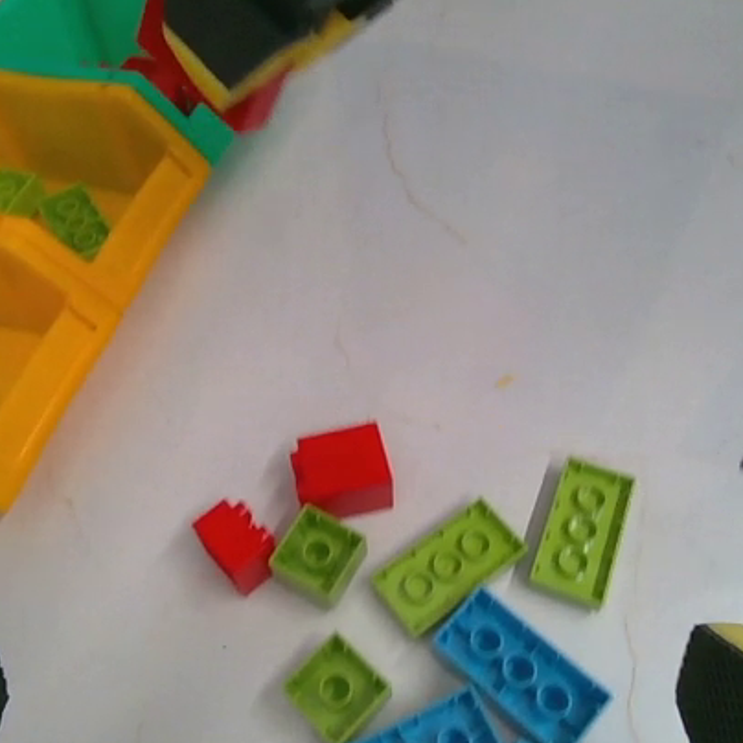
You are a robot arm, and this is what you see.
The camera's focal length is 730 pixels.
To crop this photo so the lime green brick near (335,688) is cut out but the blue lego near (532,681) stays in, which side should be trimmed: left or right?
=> left
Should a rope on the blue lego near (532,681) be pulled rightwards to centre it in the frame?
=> no
